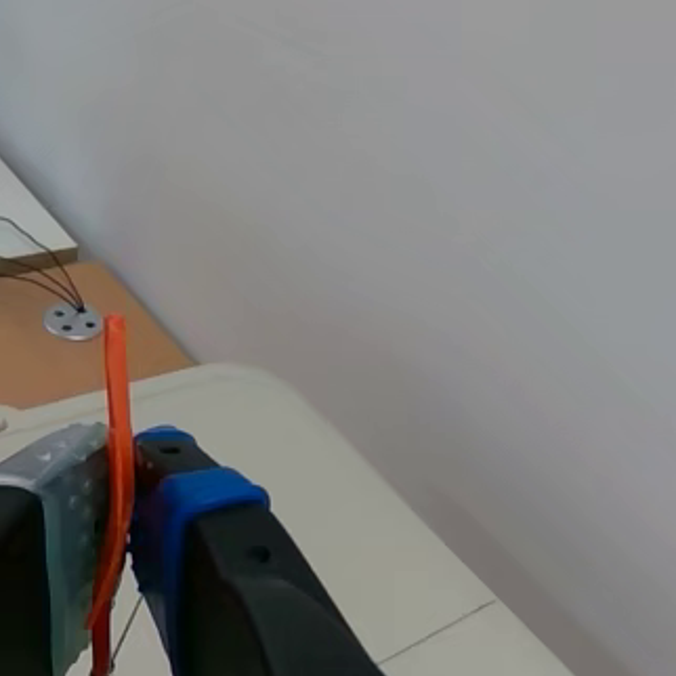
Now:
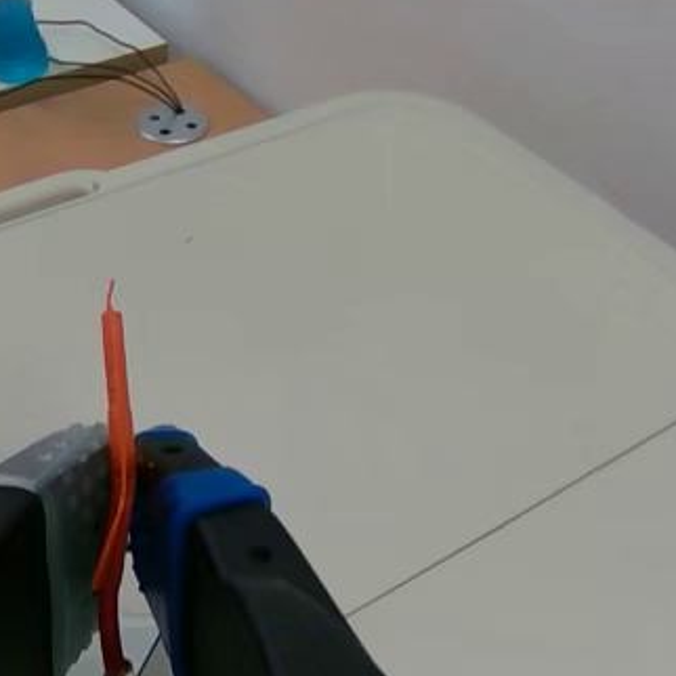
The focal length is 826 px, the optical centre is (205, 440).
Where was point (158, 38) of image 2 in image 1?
[70, 241]
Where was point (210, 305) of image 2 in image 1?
hidden
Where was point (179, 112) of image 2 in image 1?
[81, 311]
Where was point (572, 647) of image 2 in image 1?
out of view
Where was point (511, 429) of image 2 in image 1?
hidden
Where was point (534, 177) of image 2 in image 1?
[333, 449]
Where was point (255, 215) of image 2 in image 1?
hidden
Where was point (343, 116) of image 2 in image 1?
[201, 383]
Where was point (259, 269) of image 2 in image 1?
hidden
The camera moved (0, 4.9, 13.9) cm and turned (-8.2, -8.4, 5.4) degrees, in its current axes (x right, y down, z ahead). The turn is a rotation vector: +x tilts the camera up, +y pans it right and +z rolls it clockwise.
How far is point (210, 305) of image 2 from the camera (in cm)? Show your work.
Same point in image 1: hidden, so can't triangulate
Estimated depth ~ 37.0 cm
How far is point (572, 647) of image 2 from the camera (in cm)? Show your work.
Same point in image 1: out of view, so can't triangulate
Estimated depth ~ 26.9 cm
